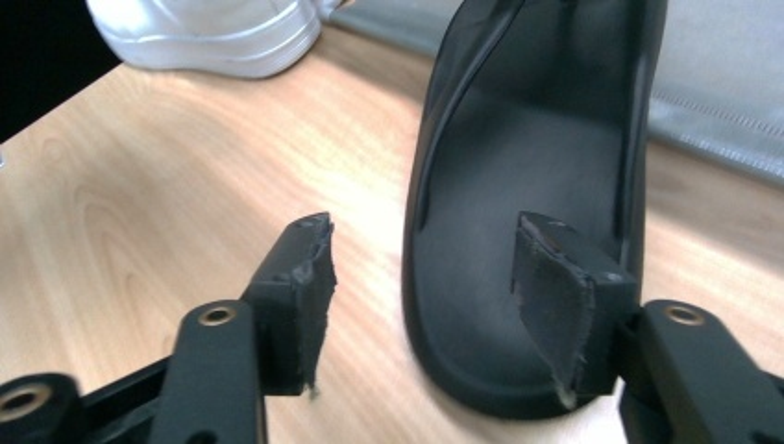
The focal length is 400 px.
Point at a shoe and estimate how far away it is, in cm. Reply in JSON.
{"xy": [531, 143], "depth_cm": 19.7}
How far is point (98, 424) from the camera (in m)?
0.061
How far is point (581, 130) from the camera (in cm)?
19.2
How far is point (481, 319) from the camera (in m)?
0.159
